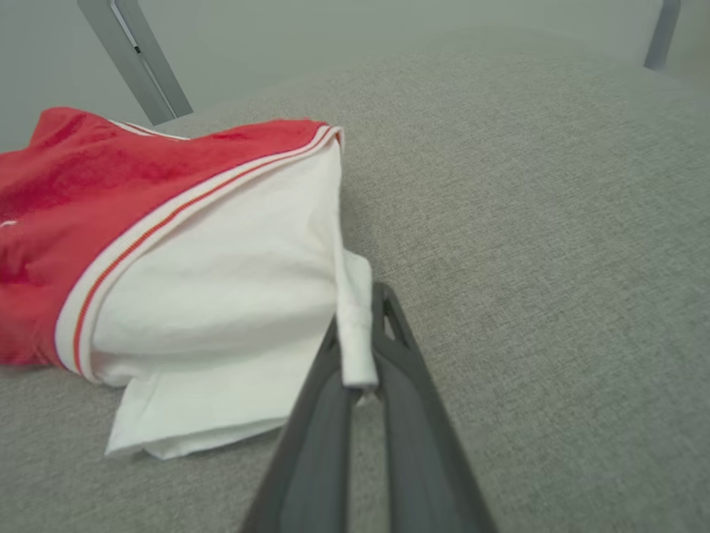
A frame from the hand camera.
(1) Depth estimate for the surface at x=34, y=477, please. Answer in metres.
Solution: 0.130 metres
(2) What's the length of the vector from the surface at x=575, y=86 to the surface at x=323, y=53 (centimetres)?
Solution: 45.9 centimetres
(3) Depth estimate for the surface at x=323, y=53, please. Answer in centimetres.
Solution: 59.4 centimetres
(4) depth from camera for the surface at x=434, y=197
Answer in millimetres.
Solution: 191 millimetres
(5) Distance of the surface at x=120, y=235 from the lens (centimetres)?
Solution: 14.3 centimetres
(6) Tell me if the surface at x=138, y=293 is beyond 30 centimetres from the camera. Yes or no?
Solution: no
